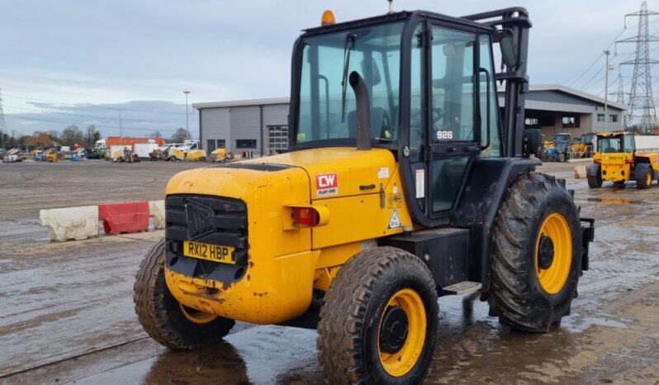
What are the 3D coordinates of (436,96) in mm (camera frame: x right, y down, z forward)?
(880, -792, 5055)

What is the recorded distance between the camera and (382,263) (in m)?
4.05

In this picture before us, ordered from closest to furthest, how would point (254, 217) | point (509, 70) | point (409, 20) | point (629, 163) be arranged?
1. point (254, 217)
2. point (409, 20)
3. point (509, 70)
4. point (629, 163)

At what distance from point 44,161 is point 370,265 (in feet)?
220

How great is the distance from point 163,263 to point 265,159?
46.1 inches

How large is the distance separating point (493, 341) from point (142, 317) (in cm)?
302

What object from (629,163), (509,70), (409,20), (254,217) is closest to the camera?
(254,217)

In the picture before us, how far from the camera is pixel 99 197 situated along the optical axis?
20.9 m

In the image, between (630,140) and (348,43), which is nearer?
(348,43)

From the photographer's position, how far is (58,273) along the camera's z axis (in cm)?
854

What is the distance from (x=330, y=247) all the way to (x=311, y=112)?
1488 mm

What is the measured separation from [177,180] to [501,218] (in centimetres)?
271

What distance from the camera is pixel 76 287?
25.2 ft

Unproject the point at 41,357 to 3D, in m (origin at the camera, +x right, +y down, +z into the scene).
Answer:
(-2.43, 1.39, 5.20)

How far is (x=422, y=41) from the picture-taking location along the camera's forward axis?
4812 mm

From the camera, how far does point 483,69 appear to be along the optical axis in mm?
5480

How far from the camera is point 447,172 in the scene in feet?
17.1

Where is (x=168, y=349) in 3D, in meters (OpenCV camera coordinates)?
(-1.38, 1.34, 5.26)

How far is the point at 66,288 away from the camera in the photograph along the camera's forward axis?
7.61 m

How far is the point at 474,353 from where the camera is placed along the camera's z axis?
16.9 feet

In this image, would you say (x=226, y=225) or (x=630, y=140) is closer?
(x=226, y=225)

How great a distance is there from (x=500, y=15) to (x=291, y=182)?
3571 millimetres

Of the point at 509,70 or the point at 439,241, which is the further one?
the point at 509,70
